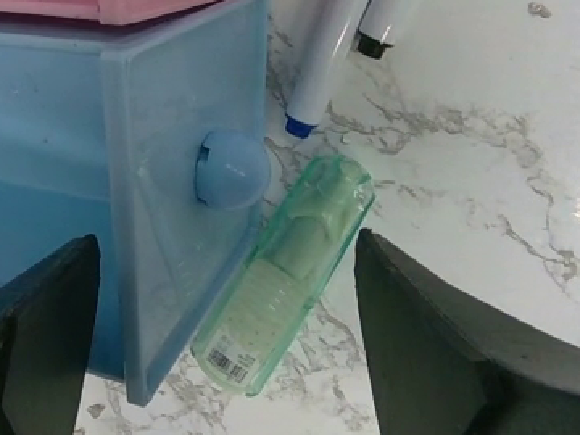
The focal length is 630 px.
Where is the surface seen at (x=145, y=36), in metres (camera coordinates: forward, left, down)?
(0.107, 0.025, -0.032)

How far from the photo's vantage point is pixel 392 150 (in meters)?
0.174

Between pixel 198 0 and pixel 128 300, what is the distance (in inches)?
2.54

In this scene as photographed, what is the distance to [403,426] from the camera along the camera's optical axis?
0.114m

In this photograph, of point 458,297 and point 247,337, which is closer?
point 458,297

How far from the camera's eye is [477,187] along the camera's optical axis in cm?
17.2

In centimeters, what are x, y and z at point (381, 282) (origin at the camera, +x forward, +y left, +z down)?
(12.8, -1.8, 1.3)

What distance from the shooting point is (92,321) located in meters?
0.138

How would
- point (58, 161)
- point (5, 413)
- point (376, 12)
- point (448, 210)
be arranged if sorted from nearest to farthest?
point (5, 413) < point (376, 12) < point (448, 210) < point (58, 161)

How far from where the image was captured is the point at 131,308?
11.9cm

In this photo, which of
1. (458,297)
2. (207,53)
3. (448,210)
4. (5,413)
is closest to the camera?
(5,413)

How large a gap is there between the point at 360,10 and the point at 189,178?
0.064 m

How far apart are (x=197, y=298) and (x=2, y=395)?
0.223ft

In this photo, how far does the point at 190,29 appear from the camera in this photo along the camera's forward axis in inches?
4.72

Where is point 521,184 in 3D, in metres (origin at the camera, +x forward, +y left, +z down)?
(0.169, -0.059, -0.009)

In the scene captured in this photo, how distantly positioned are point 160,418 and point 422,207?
12.8 cm

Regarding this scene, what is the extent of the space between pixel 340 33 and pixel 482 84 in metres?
0.038

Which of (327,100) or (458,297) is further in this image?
(327,100)

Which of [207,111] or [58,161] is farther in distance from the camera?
[58,161]

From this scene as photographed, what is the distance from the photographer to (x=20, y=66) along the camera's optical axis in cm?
19.0

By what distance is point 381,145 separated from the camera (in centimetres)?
17.5

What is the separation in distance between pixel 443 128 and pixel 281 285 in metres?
0.062

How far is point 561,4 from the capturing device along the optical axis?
0.150 m
